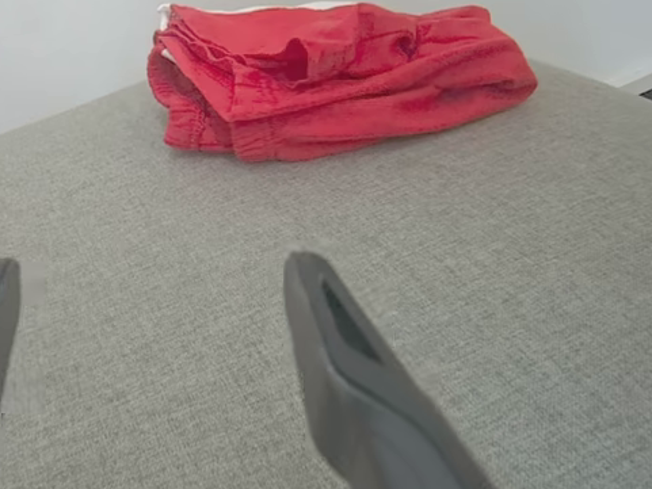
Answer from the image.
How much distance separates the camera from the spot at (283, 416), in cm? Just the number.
19.7
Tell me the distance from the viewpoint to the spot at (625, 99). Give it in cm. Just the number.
35.8
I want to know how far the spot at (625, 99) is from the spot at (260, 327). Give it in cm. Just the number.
23.2
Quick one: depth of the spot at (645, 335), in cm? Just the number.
21.9
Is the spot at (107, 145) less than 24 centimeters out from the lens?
No
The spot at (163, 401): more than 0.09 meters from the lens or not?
Yes
